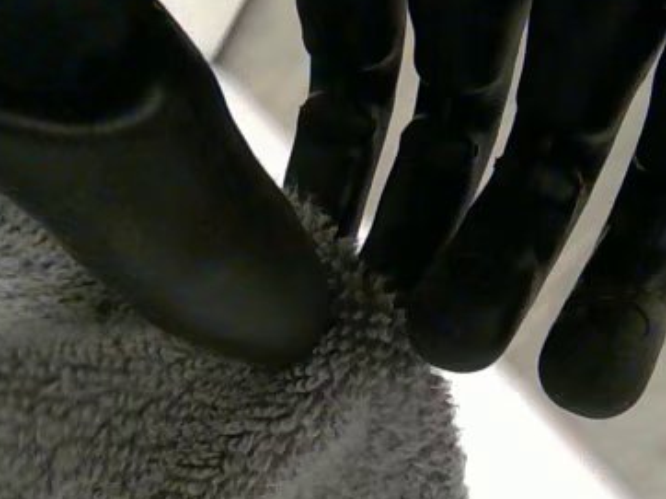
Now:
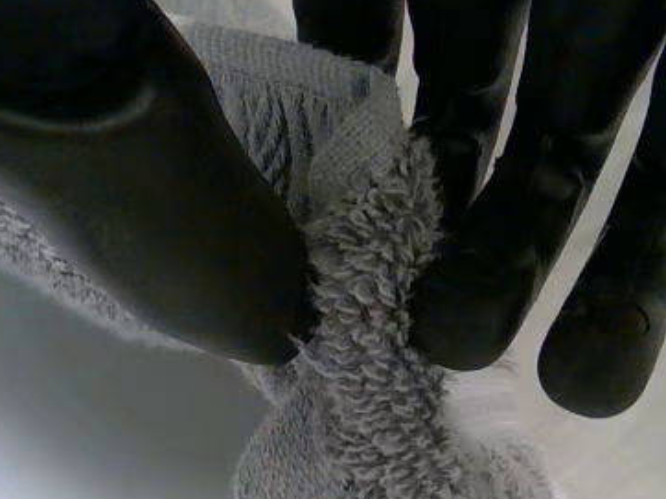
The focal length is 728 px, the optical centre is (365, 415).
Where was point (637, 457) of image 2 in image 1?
out of view
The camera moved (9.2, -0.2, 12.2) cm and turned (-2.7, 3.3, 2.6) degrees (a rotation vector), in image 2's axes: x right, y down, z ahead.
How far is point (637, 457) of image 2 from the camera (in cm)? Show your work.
Match in image 1: out of view, so can't triangulate
Depth ≈ 56.7 cm
